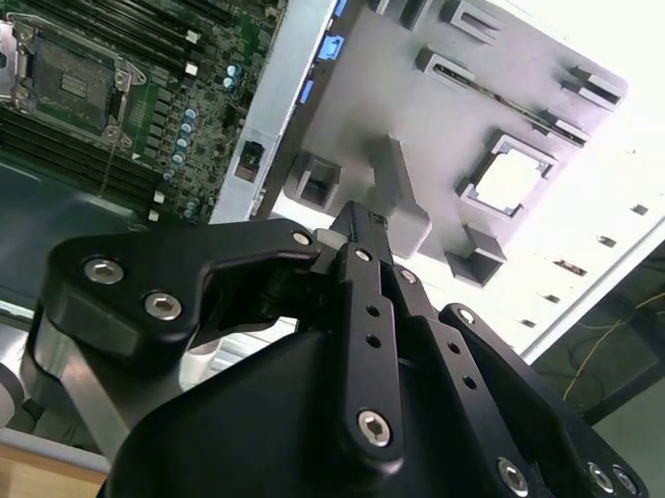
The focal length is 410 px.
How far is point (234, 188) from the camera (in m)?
0.20
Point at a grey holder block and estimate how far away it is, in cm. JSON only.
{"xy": [476, 269], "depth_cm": 39.3}
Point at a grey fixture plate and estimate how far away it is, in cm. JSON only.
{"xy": [377, 95], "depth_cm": 33.0}
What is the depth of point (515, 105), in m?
0.33
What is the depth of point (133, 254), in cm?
7.8
